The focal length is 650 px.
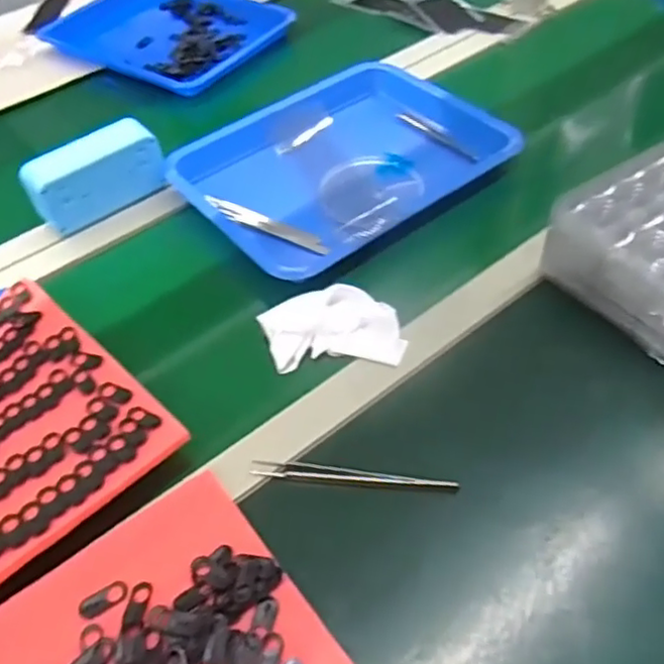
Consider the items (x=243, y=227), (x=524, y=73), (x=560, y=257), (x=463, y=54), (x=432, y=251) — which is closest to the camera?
(x=560, y=257)

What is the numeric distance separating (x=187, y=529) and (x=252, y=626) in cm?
8.4

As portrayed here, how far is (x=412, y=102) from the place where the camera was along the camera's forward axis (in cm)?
80.2

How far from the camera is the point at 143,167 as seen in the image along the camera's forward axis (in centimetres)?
71.1

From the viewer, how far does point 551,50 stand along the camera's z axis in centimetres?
101.3

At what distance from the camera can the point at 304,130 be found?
0.771 meters

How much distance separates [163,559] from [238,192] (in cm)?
42.0

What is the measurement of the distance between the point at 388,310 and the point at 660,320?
8.61 inches

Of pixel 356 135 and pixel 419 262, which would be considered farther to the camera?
pixel 419 262

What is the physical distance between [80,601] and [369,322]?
31.0cm

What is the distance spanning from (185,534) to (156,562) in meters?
0.025

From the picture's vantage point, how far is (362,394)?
21.15 inches

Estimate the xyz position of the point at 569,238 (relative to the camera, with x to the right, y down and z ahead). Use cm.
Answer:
(20.0, -7.8, 54.8)

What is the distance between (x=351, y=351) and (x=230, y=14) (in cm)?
72.6

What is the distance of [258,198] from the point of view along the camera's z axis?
0.719 m

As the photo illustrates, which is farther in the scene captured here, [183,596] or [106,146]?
[106,146]

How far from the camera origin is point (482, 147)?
2.400ft

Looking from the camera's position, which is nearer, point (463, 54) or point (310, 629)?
point (310, 629)

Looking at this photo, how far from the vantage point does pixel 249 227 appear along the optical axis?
67.6 centimetres

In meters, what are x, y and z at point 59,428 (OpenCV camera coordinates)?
(-0.208, 0.073, 0.496)

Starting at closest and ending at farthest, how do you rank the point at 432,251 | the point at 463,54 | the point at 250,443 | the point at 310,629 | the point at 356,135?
1. the point at 310,629
2. the point at 250,443
3. the point at 356,135
4. the point at 463,54
5. the point at 432,251

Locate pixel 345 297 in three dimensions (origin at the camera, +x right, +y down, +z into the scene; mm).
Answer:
(12, -31, 579)

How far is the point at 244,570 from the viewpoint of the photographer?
0.430 meters
